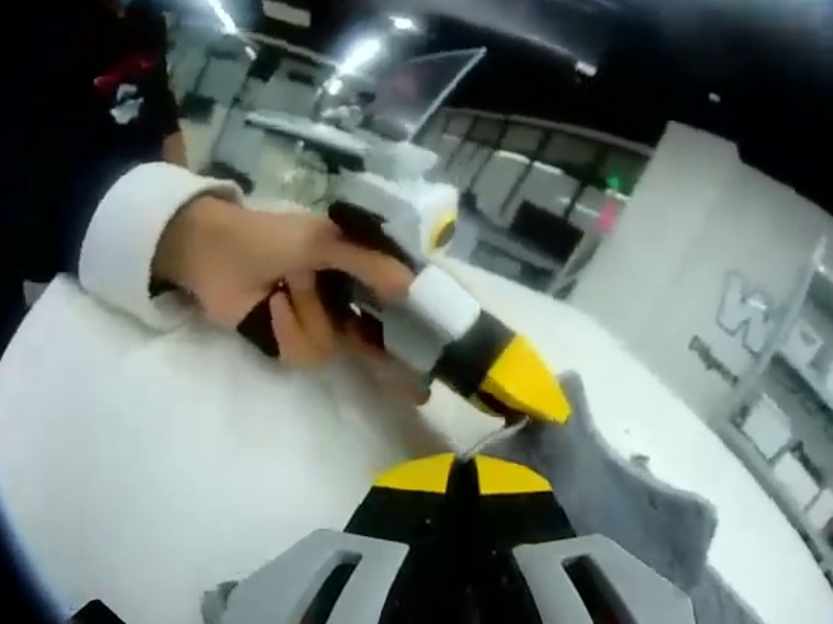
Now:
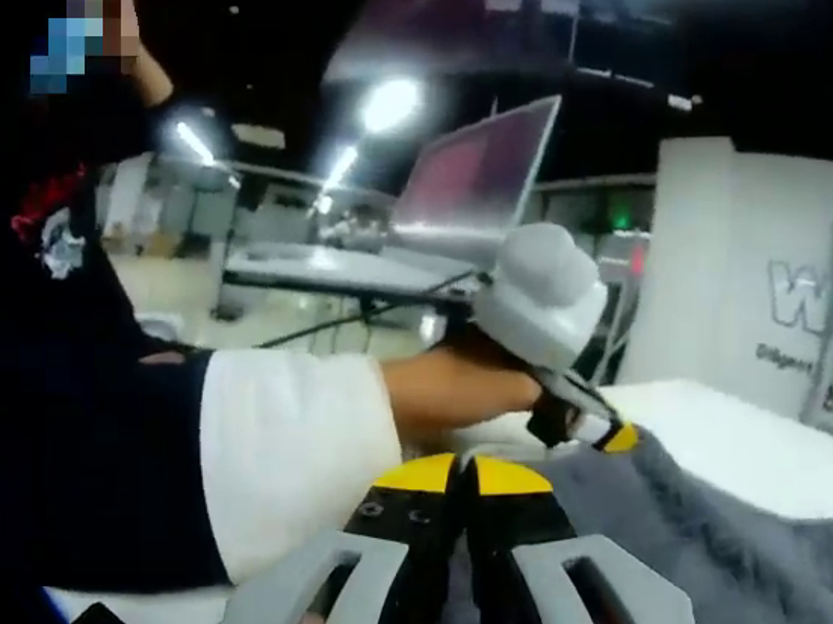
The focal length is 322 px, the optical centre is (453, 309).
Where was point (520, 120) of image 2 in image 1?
[451, 60]
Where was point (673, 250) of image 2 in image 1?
[643, 221]
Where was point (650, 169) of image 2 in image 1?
[649, 143]
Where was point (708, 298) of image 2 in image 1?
[660, 275]
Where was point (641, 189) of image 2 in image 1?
[639, 158]
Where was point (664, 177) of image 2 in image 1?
[660, 155]
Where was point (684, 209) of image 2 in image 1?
[667, 189]
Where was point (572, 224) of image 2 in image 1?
[562, 165]
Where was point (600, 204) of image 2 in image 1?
[597, 158]
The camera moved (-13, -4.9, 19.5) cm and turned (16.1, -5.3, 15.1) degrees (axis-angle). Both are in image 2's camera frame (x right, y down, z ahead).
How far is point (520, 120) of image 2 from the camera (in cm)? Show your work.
In image 1: (451, 60)
Lens distortion: too large to triangulate
Estimated depth ~ 34.1 cm
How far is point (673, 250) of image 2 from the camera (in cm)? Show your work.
In image 1: (643, 221)
Lens distortion: too large to triangulate
Estimated depth ~ 211.2 cm
